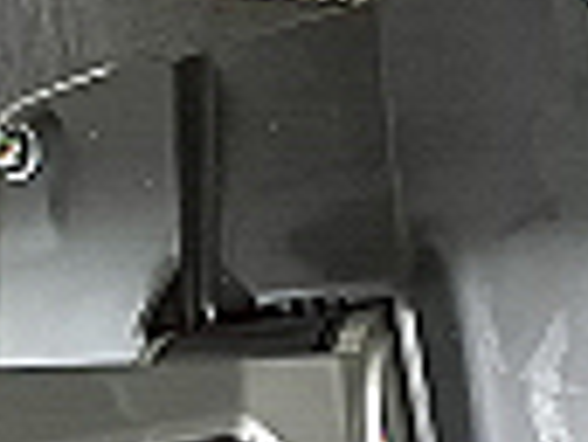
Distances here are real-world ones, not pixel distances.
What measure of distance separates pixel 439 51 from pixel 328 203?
15.0 centimetres

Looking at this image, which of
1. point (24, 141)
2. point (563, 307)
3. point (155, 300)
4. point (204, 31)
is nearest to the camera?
point (563, 307)

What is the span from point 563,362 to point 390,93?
0.731 ft

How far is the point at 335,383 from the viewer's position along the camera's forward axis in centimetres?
36.1

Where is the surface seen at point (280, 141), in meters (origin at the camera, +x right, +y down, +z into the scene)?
(-0.011, -0.070, 0.529)

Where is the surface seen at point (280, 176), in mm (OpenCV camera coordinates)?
(-11, -39, 523)

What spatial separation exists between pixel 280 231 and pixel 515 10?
25.3 cm

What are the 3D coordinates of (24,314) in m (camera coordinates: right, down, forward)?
(-0.252, 0.087, 0.605)

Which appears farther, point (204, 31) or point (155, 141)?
point (204, 31)

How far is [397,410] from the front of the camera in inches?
14.84

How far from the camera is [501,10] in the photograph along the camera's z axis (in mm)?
408

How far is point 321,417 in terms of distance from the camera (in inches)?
14.11

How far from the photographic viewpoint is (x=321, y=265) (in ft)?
1.609

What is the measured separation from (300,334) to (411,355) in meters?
0.072

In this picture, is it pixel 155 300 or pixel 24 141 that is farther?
pixel 24 141

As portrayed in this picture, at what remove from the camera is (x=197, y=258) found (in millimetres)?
532

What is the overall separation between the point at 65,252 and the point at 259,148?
20.7 cm

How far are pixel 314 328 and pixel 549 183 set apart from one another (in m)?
0.182

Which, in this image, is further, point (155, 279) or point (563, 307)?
point (155, 279)

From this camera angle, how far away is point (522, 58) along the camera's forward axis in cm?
39.9

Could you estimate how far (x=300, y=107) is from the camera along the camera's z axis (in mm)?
526

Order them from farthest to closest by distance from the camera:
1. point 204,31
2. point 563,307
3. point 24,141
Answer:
point 204,31 > point 24,141 > point 563,307

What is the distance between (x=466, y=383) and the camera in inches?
15.85
